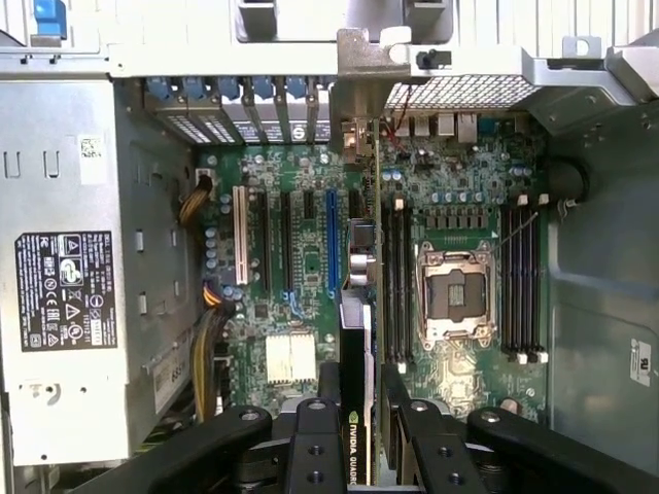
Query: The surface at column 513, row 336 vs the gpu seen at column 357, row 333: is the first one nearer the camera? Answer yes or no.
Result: No
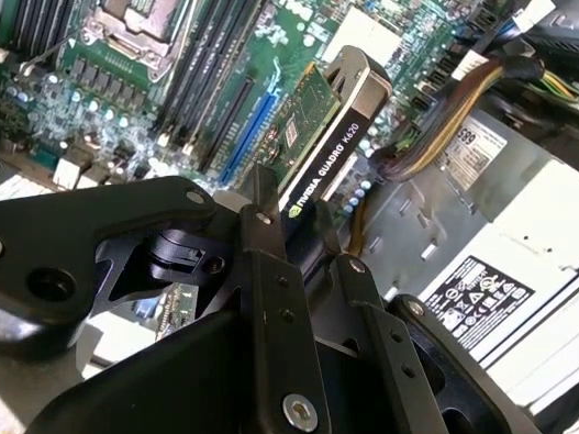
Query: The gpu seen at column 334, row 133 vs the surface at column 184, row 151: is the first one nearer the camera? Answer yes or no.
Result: Yes
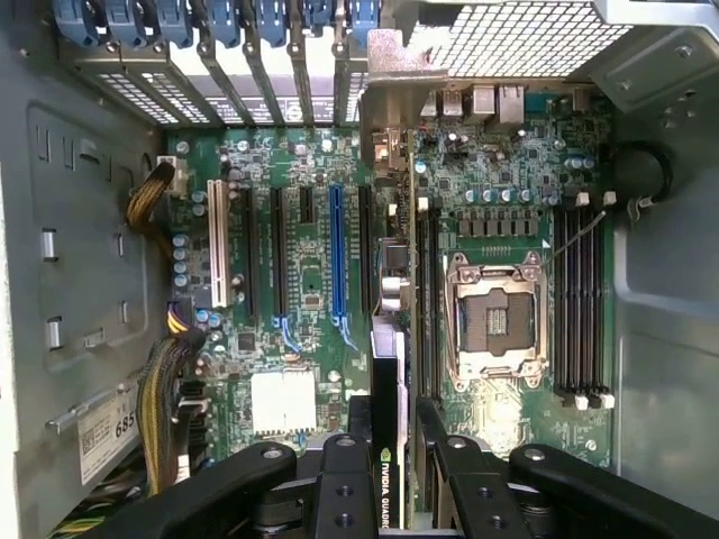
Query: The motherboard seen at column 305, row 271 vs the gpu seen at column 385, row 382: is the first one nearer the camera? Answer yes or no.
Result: No
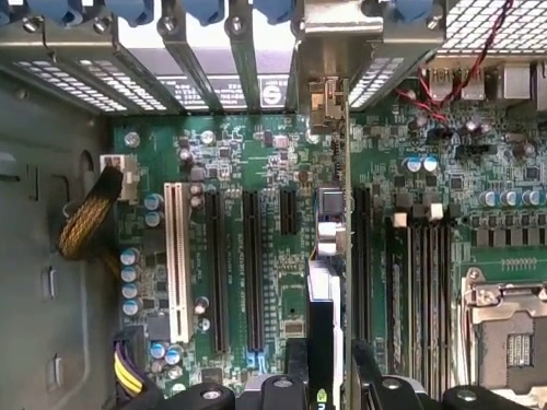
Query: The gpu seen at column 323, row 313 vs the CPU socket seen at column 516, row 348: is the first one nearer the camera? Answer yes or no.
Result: Yes
